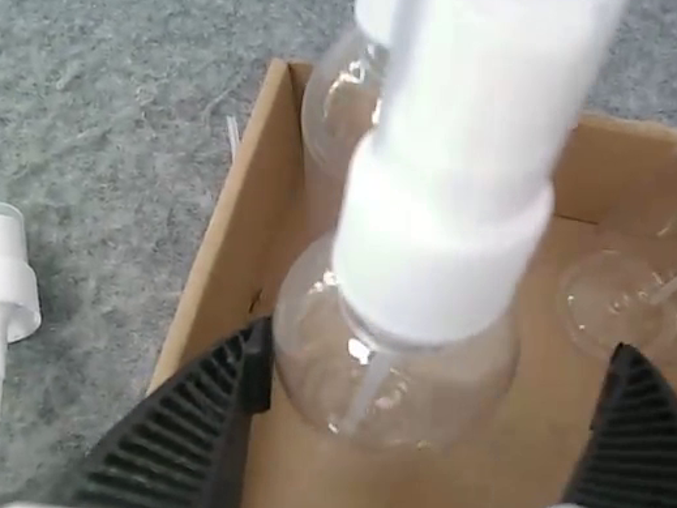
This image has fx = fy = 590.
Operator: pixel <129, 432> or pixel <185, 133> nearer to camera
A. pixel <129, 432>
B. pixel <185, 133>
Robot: A.
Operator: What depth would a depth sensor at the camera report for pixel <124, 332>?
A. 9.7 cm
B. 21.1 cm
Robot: B.
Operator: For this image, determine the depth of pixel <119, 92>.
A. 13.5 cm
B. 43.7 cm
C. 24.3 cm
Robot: C.
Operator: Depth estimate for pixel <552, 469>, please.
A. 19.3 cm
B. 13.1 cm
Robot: A.
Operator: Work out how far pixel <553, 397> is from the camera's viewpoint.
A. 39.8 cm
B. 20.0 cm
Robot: B.
